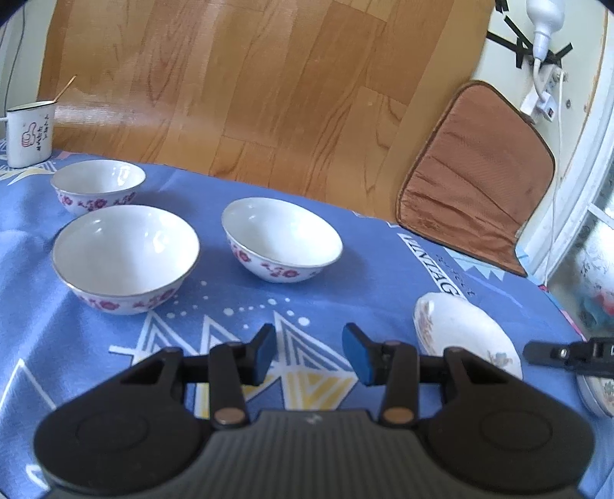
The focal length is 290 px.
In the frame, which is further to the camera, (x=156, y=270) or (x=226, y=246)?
(x=226, y=246)

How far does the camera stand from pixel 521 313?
317 mm

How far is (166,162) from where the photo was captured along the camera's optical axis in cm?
35.3

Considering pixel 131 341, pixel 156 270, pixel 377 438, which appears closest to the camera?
pixel 377 438

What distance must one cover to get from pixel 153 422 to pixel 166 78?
1.488 feet

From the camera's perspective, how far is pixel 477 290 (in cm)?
33.1

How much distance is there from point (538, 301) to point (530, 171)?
10.96 inches

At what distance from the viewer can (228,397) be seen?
0.065 meters

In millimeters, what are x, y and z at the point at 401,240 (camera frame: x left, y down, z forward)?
(-119, -30, 379)

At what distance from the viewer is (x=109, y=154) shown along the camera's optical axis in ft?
1.055

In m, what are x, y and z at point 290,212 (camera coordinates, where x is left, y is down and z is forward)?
(0.021, -0.042, 0.240)

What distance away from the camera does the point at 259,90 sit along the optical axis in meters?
0.359

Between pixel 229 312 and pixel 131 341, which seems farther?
pixel 229 312

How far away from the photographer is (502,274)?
0.435m

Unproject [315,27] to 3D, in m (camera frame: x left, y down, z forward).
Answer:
(-0.001, -0.338, 0.308)

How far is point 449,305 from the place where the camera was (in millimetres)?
231

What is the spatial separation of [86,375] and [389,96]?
48.4cm

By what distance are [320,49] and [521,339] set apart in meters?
0.466

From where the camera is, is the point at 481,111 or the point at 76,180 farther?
the point at 481,111

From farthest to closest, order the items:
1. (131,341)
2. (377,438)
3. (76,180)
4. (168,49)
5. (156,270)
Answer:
(168,49) → (76,180) → (156,270) → (131,341) → (377,438)

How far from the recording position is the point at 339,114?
397mm

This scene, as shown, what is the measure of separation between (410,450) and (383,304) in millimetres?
193

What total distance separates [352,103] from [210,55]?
0.757ft
